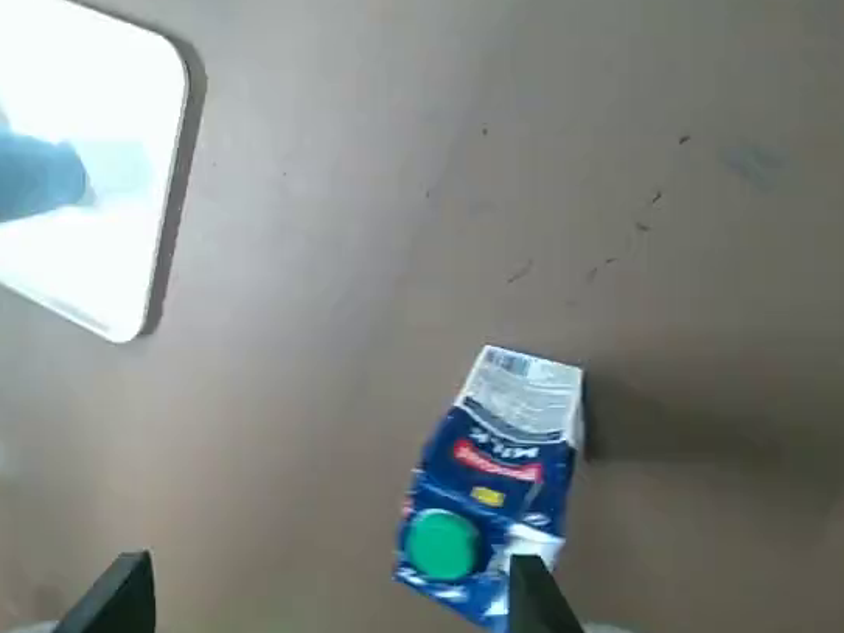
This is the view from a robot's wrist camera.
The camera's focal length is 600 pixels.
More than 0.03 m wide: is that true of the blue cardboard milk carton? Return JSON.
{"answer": true}
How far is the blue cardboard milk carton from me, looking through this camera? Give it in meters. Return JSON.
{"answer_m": 0.272}
